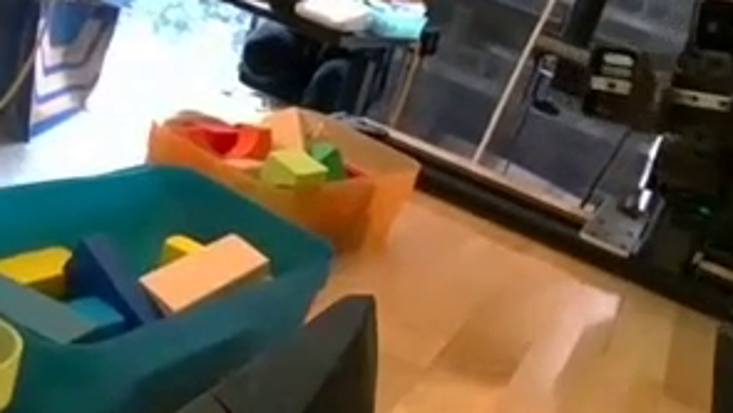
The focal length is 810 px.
Report the point-to-point distance between the orange tray @ (289, 160) and the teal tray @ (85, 304).
A) 12.5 inches
B) 7.2 inches
C) 21.9 inches
D) 38.4 inches
Answer: B
Is point (542, 65) more than 76 inches from where the picture was taken?
A) Yes
B) No
Answer: B
how far away is the teal tray @ (85, 304) from the camera in this shot
A) 9.2 inches
B) 37.8 inches
C) 23.6 inches
D) 14.7 inches
Answer: D
Looking at this photo, what's the depth of the orange tray @ (289, 160)?
A) 20.5 inches
B) 29.0 inches
Answer: A
Which of point (217, 235) and point (8, 68) is at the greater distance from the camera?
A) point (217, 235)
B) point (8, 68)
Answer: B
